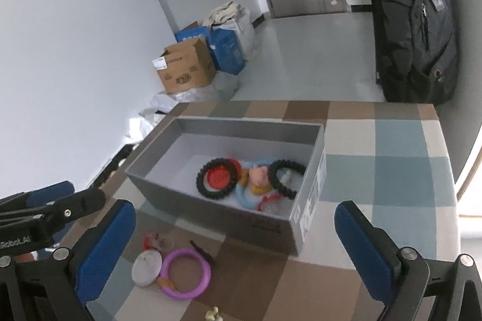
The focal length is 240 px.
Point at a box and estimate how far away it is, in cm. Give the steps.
Position in the image: (183, 67)
Edge pixels: (159, 75), (211, 57)
Apparent span = √((211 − 159)² + (75 − 57)²) = 55 px
True span ≈ 28.7 cm
Depth = focal length × true span / apparent span = 240 × 28.7 / 55 = 125.2 cm
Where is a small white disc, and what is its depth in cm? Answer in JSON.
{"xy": [147, 266], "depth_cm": 19.6}
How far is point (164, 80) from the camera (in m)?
1.22
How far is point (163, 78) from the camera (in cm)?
120.7
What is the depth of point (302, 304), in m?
0.14
